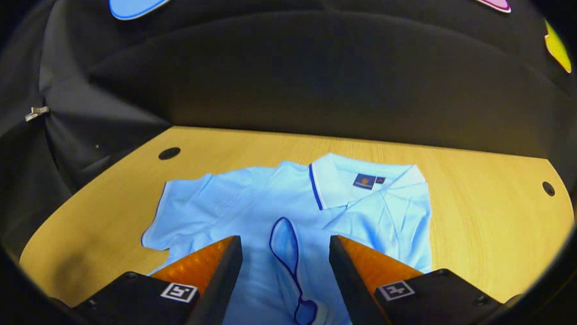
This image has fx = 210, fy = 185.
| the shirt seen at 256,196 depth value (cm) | 26.7 |
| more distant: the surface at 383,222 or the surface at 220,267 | surface at 383,222 |
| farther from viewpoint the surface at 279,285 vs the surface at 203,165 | surface at 203,165 |
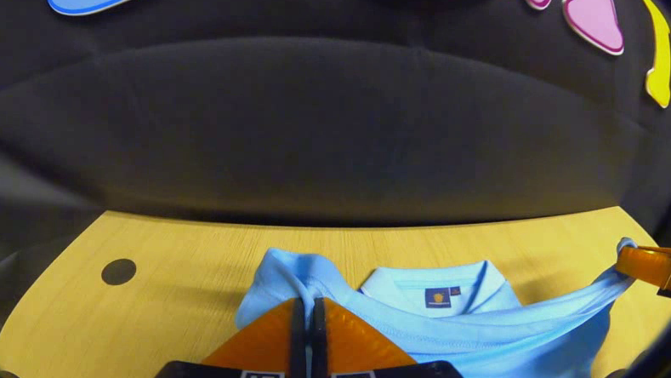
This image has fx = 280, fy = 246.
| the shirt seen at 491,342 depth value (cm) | 16.9 |
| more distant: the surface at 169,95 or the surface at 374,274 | surface at 374,274 |
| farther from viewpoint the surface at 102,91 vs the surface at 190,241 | surface at 190,241 |
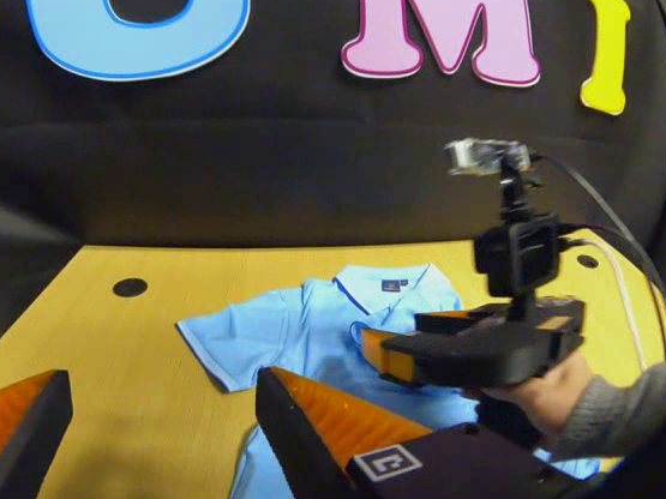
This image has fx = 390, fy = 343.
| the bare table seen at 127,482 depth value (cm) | 25.0 |
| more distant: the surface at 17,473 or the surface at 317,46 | surface at 317,46 |
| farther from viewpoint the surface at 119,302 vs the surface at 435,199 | surface at 435,199 |
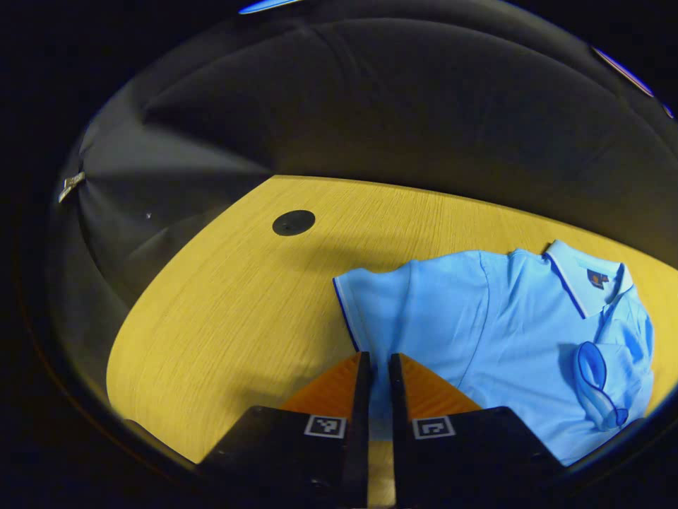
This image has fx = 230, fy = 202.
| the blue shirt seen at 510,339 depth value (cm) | 13.2 |
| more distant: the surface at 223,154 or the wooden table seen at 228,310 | surface at 223,154 |
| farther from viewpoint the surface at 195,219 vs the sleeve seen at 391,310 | surface at 195,219 |
